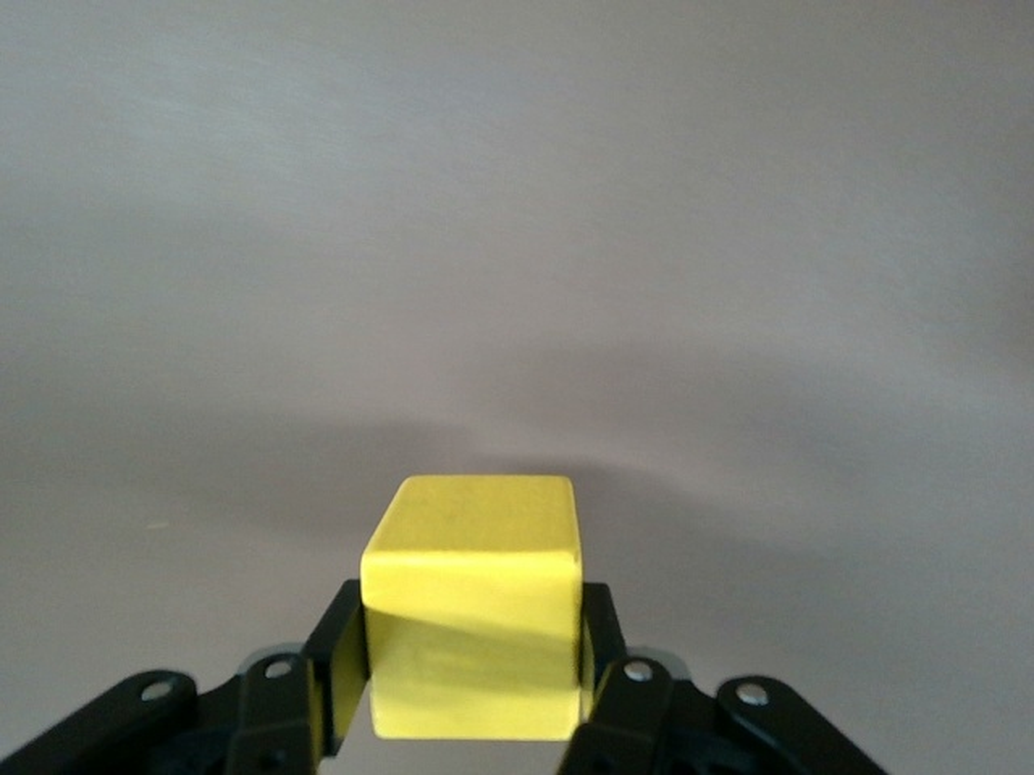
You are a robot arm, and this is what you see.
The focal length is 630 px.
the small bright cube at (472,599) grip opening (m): 0.048
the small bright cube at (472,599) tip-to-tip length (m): 0.069
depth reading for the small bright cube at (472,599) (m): 0.138
